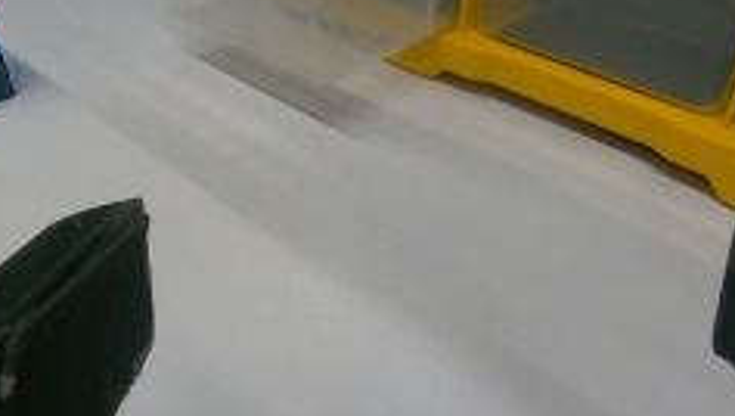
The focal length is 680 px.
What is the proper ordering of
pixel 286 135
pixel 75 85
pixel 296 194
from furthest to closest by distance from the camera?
pixel 75 85, pixel 286 135, pixel 296 194

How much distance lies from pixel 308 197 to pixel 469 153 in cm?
7.1

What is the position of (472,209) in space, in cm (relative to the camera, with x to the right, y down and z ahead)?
(3.9, 0.1, 24.7)

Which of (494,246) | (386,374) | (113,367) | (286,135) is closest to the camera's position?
(113,367)

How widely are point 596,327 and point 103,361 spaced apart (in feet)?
0.516

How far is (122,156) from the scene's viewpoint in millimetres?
269

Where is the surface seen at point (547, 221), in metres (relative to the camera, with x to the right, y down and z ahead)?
(0.064, 0.005, 0.241)

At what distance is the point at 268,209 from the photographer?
0.244m

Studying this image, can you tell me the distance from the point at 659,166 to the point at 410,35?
0.117 m

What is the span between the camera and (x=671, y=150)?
258 mm

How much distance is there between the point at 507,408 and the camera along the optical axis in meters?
0.178

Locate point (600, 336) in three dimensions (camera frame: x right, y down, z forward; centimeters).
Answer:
(6.8, 3.8, 19.9)

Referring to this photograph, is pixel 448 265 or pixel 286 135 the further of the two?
pixel 286 135

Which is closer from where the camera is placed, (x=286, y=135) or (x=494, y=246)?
(x=494, y=246)

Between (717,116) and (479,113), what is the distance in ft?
0.316

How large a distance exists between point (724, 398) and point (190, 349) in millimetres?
147

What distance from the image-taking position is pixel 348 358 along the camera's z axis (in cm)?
19.0

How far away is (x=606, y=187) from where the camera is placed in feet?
0.852

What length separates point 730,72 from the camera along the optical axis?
0.792 feet

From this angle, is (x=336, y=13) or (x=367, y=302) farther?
(x=336, y=13)

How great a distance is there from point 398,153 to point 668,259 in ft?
0.355

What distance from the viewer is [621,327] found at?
20.2 centimetres

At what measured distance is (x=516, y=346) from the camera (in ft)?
0.641
